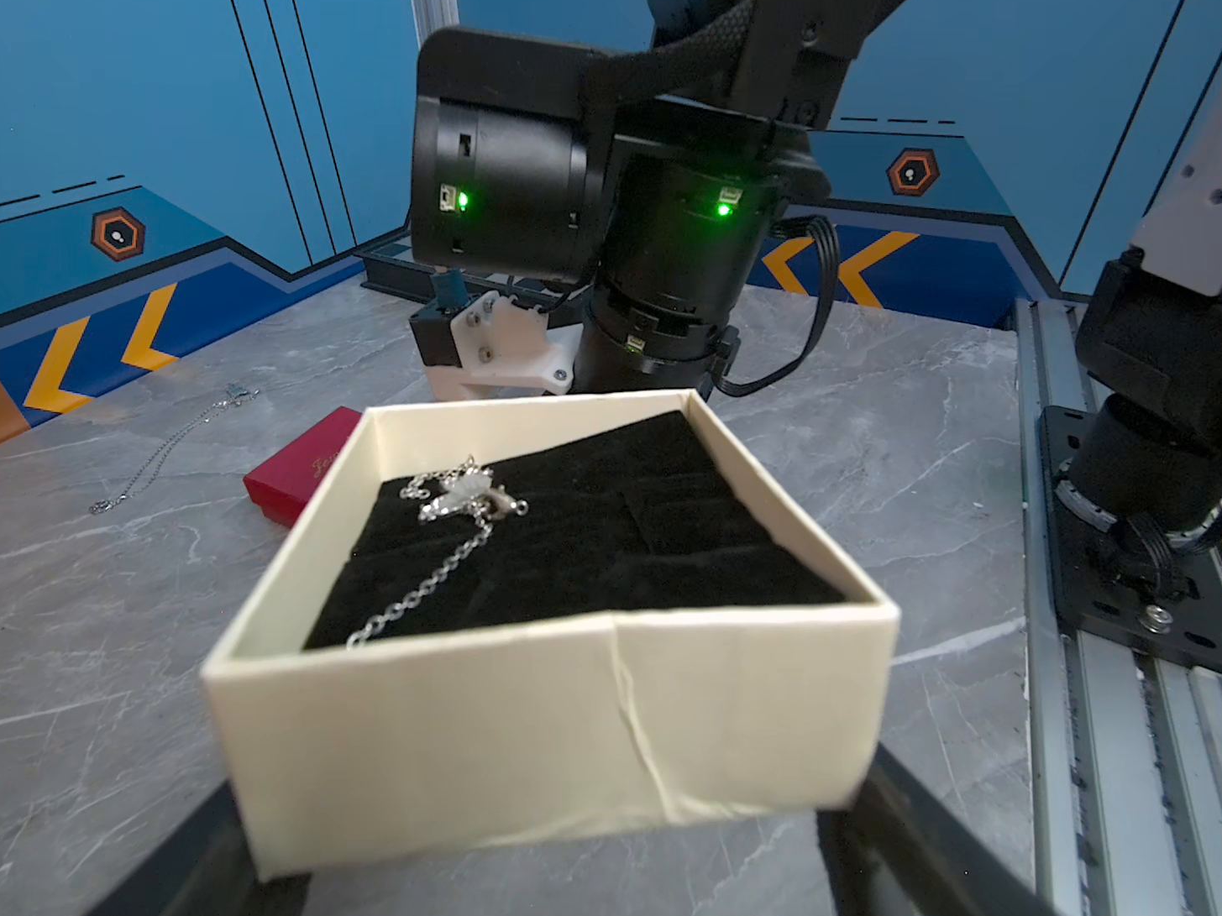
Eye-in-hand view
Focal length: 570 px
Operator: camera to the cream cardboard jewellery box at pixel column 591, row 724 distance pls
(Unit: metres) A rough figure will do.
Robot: About 0.06 m.
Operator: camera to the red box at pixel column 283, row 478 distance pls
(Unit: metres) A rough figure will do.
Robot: About 0.36 m.
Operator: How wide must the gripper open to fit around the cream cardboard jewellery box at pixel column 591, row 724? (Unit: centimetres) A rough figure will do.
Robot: About 8 cm across.
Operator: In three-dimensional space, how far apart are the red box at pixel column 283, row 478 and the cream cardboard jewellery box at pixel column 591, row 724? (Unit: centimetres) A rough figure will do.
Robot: Close to 35 cm.
